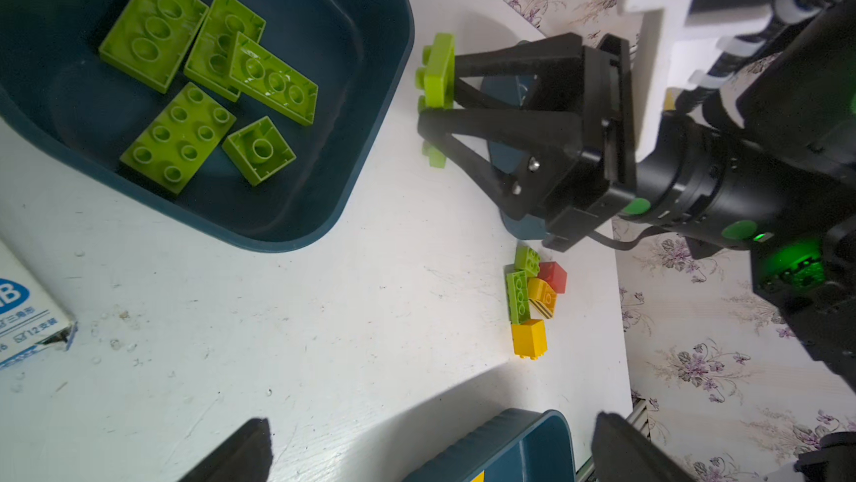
Seen from the wrist camera, the lime green oblong brick located at column 146, row 43 sits off the gripper axis vertically, at 98 mm up.
The TCP must translate sideways to align with the lime green oblong brick located at column 146, row 43, by 170 mm to the left.
The separation between the fingertips and the dark blue bin located at column 519, row 432 measures 283 mm.
The left-right offset of the red lego with respect to the end effector is 176 mm to the right.
The lime green oblong brick located at column 146, row 43 sits 200 mm from the camera.
